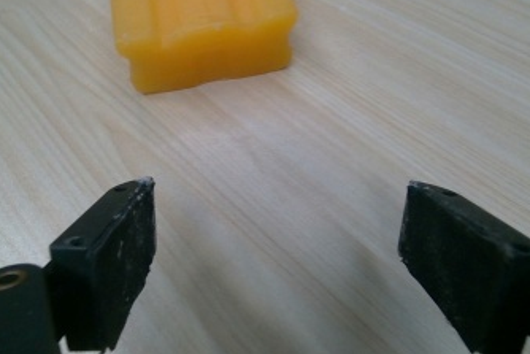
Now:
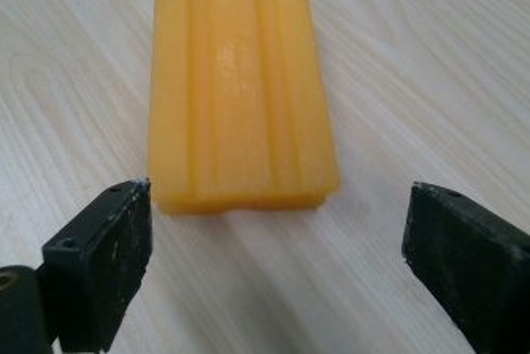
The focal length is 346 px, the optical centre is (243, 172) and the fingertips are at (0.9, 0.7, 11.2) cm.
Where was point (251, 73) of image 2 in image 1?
out of view
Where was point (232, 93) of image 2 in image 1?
out of view
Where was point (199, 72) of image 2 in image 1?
out of view
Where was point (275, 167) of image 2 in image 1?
[232, 1]
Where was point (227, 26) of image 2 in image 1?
out of view
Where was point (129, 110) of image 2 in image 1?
[97, 24]
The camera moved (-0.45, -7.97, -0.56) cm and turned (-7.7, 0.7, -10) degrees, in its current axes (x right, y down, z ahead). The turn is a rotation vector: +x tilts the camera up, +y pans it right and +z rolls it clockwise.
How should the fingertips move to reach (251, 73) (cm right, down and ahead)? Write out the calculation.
Same point in image 1: out of view, so can't triangulate
Depth ≈ 14.3 cm
Right of the camera = (x - centre x) × depth / focal length = (251 - 243) × 14.3 / 346 = 0.3 cm
Down from the camera = (y - centre y) × depth / focal length = (73 - 172) × 14.3 / 346 = -4.1 cm
From the fingertips = (right, down, depth) - fingertips = (0.3, -4.1, 14.3) - (0.9, 0.7, 11.2) = (-0.6, -4.8, 3.1) cm
Between the fingers? no
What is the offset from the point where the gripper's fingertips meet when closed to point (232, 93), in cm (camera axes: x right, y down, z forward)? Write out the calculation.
Same point in image 1: out of view, so can't triangulate
Depth ≈ 14.0 cm
Right of the camera = (x - centre x) × depth / focal length = (232 - 243) × 14.0 / 346 = -0.4 cm
Down from the camera = (y - centre y) × depth / focal length = (93 - 172) × 14.0 / 346 = -3.2 cm
From the fingertips = (right, down, depth) - fingertips = (-0.4, -3.2, 14.0) - (0.9, 0.7, 11.2) = (-1.3, -3.9, 2.8) cm
Between the fingers? no
